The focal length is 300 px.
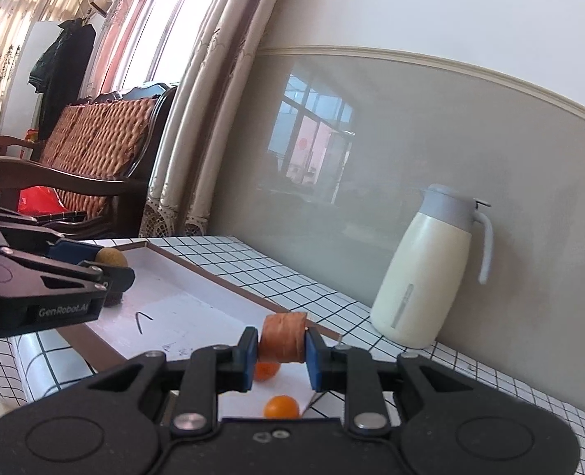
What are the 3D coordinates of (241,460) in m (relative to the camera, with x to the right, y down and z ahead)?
(-0.009, 0.039, 0.043)

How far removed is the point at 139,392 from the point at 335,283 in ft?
2.045

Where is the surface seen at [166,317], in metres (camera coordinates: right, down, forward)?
(-0.155, 0.097, 0.346)

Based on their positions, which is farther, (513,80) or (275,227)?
(275,227)

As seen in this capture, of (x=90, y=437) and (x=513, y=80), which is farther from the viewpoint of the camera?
(x=513, y=80)

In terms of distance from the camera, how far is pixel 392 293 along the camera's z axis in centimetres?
48.0

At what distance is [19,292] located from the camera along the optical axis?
8.4 cm

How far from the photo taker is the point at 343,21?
667 mm

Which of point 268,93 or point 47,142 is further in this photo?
point 47,142

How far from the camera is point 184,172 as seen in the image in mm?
765

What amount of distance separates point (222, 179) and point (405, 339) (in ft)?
2.113

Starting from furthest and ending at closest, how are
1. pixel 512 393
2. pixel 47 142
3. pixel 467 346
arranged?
pixel 47 142 → pixel 467 346 → pixel 512 393

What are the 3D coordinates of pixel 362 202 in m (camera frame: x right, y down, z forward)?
(0.148, -0.076, 0.640)

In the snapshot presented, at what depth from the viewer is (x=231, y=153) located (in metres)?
0.841

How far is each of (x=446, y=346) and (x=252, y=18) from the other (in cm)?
92.8

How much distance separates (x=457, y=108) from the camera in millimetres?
524

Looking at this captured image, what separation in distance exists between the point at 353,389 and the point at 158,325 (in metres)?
0.312

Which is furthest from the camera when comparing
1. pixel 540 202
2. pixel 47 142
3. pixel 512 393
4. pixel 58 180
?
pixel 47 142

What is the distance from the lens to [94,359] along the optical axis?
215mm

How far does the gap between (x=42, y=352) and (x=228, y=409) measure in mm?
191

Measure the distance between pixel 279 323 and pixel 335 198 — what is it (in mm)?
560

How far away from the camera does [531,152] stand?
0.443 metres

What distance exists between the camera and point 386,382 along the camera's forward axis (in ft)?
0.280
